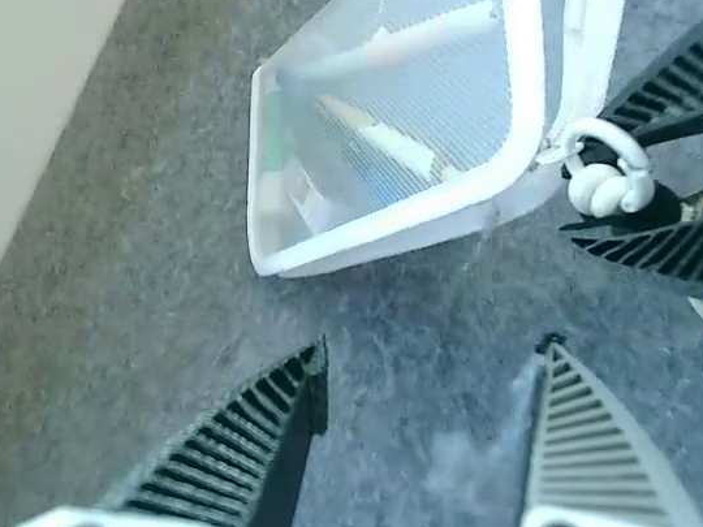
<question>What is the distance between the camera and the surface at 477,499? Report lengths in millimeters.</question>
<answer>approx. 256 mm</answer>
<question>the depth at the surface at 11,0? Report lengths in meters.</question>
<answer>approx. 0.387 m</answer>
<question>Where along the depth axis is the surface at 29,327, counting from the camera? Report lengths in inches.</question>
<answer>approx. 15.8 in</answer>
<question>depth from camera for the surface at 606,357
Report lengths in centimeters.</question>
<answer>approx. 24.6 cm</answer>
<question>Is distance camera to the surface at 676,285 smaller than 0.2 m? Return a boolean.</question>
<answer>true</answer>
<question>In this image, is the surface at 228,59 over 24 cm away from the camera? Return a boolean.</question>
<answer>true</answer>
